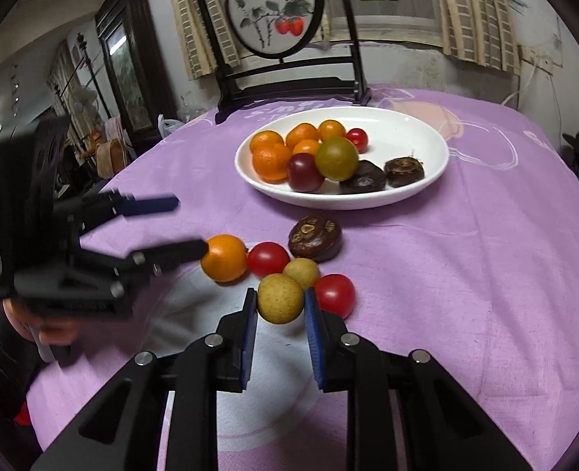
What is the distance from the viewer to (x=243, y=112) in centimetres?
51.6

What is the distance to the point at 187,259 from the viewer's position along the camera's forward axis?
138 millimetres

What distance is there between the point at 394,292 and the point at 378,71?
1028 millimetres

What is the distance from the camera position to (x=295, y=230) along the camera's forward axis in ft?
0.595

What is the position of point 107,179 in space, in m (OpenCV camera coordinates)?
(-1.484, -0.461, 1.470)

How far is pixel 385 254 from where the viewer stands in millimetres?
169

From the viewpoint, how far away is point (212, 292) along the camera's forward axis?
17.7 cm

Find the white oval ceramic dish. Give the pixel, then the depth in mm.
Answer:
(400, 135), 274 mm

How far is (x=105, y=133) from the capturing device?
1.434 metres

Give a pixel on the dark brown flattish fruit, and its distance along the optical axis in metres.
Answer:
(315, 238), 0.167 metres

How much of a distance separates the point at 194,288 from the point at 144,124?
1.700 m

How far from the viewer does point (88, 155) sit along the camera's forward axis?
191.6 cm

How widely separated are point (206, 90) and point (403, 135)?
1.367m

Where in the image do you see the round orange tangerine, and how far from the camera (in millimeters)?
[224, 257], 163 millimeters

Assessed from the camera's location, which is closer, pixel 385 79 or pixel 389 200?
pixel 389 200

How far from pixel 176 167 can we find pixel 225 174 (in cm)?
12.8

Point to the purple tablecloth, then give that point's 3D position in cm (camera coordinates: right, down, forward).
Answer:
(458, 292), at (11.8, 3.9, 12.9)

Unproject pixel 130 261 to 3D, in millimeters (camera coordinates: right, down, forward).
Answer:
(-83, 14, 104)

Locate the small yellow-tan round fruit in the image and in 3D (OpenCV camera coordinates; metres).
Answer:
(280, 298), at (-0.004, 0.029, 0.109)

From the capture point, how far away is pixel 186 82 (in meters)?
1.193

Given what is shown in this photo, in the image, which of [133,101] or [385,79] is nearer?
[385,79]

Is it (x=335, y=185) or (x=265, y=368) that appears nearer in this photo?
(x=265, y=368)
